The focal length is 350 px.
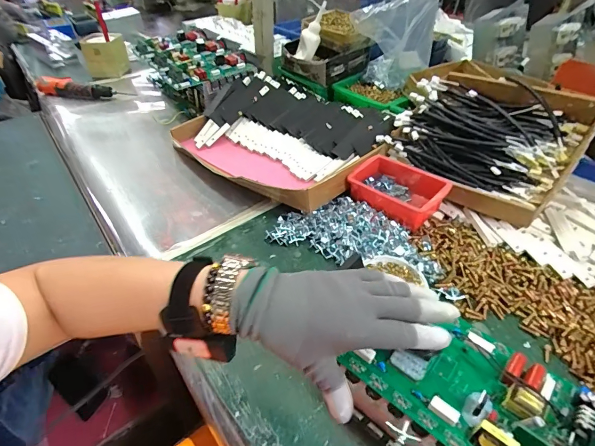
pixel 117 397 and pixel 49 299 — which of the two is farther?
pixel 117 397

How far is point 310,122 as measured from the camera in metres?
0.781

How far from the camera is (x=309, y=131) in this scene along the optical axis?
766 millimetres

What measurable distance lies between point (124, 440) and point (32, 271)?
0.619 meters

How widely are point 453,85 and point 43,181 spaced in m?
0.902

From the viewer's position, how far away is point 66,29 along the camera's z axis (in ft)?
4.890

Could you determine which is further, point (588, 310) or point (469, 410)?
point (588, 310)

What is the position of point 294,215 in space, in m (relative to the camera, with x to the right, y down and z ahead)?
(-0.007, -0.013, 0.631)

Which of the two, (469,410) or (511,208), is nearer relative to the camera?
(469,410)

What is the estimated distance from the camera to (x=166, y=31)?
1.858 m

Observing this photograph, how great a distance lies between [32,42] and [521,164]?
173.8 cm

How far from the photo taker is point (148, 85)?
1.140 m

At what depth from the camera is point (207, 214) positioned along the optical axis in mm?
654

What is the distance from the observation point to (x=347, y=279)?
0.332m

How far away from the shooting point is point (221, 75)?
0.927 meters

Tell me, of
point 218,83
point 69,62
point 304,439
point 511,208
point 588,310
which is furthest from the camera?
point 69,62

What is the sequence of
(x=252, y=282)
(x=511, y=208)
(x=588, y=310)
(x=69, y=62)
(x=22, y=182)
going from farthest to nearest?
1. (x=69, y=62)
2. (x=22, y=182)
3. (x=511, y=208)
4. (x=588, y=310)
5. (x=252, y=282)

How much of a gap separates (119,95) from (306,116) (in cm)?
66.0

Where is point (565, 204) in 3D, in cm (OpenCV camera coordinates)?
(42.0, -2.9, 61.5)

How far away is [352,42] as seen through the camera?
90.1 cm

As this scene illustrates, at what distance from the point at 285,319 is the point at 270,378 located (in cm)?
18.2

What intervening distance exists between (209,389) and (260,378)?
63 millimetres

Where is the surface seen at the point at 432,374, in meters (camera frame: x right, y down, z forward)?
(0.122, 0.139, 0.343)
